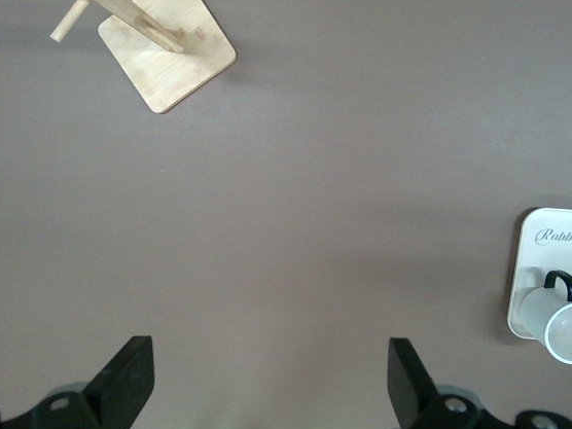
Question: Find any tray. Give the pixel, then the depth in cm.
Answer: 569,242, 63.0 cm

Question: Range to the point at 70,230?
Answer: About 67.6 cm from the camera.

